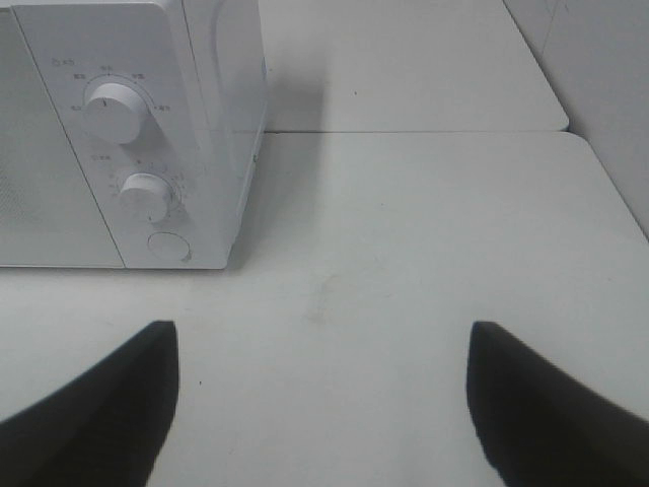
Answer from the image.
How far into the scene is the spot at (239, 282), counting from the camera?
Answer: 18.3 inches from the camera.
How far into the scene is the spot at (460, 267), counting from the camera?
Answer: 18.5 inches from the camera.
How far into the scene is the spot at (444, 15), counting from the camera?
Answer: 34.9 inches from the camera.
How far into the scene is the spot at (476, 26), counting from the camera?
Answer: 33.4 inches from the camera.
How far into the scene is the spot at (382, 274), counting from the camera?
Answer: 18.3 inches from the camera.
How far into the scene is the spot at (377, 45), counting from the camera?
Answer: 31.9 inches from the camera.
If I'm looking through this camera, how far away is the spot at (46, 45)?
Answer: 12.3 inches from the camera.
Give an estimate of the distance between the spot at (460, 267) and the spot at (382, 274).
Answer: Roughly 2.9 inches.
